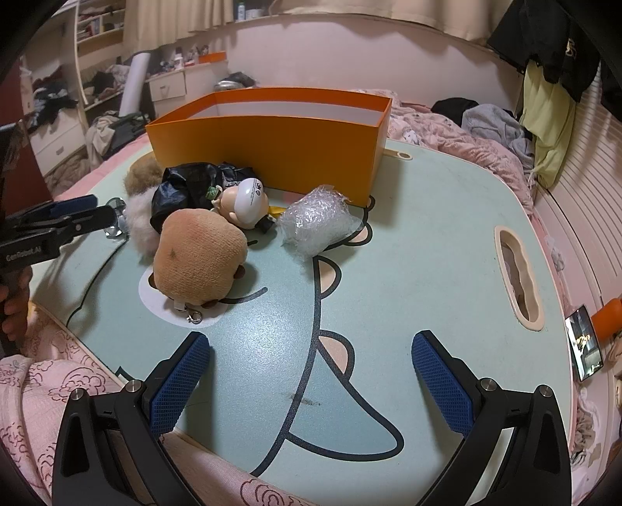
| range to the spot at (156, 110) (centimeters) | 117.4 |
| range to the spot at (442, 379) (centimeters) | 7.6 |
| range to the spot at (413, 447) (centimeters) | 8.2 |
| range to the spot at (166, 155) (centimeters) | 21.1 |
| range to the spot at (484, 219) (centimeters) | 19.0 |
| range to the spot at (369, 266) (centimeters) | 15.3 |
